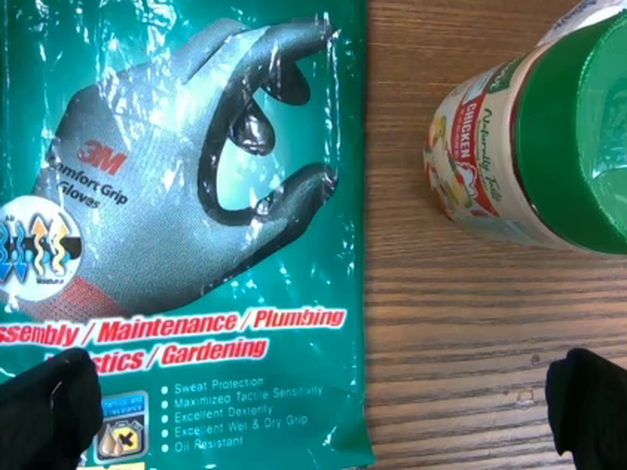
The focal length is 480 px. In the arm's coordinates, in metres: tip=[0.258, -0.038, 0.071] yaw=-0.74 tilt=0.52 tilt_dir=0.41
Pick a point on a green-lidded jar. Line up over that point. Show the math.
Green-lidded jar: pixel (602, 143)
Where the gripper would land: (280, 305)
Gap right in the image ~ 0.069 m
Gap up in the image ~ 0.049 m
Image right, in the arm's axes = (cos(yaw), sin(yaw)) = (cos(-0.74), sin(-0.74)) = (0.738, -0.674)
Image up, in the arm's axes = (-sin(yaw), cos(yaw)) = (0.674, 0.738)
Move = gap right * image right + gap up * image up = 0.069 * (0.738, -0.674) + 0.049 * (0.674, 0.738) = (0.084, -0.010) m
New position = tip + move = (0.258, -0.038) + (0.084, -0.010) = (0.342, -0.048) m
Distance to move = sqrt(0.084**2 + (-0.010)**2) = 0.085 m
Already lined up (within 0.02 m)? 0.085 >= 0.02, so no
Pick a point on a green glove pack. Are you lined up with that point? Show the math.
Green glove pack: pixel (159, 52)
Where the gripper would land: (280, 305)
Gap right in the image ~ -0.041 m
Gap up in the image ~ 0.083 m
Image right, in the arm's axes = (cos(yaw), sin(yaw)) = (cos(-0.74), sin(-0.74)) = (0.738, -0.674)
Image up, in the arm's axes = (-sin(yaw), cos(yaw)) = (0.674, 0.738)
Move = gap right * image right + gap up * image up = -0.041 * (0.738, -0.674) + 0.083 * (0.674, 0.738) = (0.026, 0.089) m
New position = tip + move = (0.258, -0.038) + (0.026, 0.089) = (0.284, 0.051) m
Distance to move = sqrt(0.026**2 + 0.089**2) = 0.093 m
Lined up (within 0.02 m)? 0.093 >= 0.02, so no
